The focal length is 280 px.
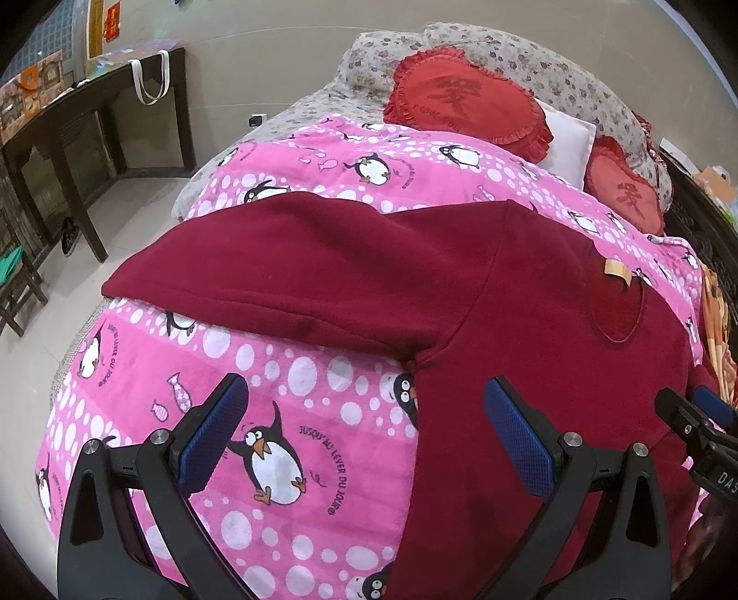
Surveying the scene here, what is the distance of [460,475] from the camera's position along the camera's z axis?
14.3 cm

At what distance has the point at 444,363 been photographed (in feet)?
0.579

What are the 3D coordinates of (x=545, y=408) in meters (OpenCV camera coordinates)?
(0.132, 0.078, 0.168)

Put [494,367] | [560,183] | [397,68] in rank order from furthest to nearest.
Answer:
[397,68] > [560,183] > [494,367]

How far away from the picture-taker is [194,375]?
0.148 meters

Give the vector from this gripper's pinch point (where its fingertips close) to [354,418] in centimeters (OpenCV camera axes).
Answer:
(-0.7, 3.6, 3.3)

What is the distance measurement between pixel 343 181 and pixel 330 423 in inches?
8.64

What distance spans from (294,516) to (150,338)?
0.156 meters

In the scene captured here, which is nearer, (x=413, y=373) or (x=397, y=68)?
(x=413, y=373)

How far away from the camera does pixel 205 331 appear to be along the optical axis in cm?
16.5

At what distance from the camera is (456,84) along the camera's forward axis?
0.516m

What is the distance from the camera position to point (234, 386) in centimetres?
9.5

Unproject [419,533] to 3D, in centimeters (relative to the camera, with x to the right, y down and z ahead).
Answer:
(3.2, 13.5, 12.3)

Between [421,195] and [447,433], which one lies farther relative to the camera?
[421,195]

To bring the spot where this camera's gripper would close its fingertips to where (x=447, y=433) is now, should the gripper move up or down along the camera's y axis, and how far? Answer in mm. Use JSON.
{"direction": "down", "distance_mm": 46}

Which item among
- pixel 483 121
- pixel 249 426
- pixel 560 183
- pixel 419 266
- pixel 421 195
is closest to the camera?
pixel 249 426

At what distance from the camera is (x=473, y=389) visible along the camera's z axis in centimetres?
17.1

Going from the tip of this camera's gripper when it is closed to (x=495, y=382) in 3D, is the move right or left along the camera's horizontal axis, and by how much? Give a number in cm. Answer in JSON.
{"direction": "right", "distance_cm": 5.1}

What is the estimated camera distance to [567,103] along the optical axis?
1.795 feet

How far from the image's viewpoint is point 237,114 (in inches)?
43.03

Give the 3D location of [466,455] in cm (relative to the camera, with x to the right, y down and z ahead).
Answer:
(6.3, 9.5, 15.0)

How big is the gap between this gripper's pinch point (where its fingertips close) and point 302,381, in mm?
55

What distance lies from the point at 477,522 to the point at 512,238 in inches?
9.02

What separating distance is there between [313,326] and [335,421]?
0.059 metres

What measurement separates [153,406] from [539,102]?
38.97 inches

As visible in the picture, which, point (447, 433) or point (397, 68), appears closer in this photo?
point (447, 433)
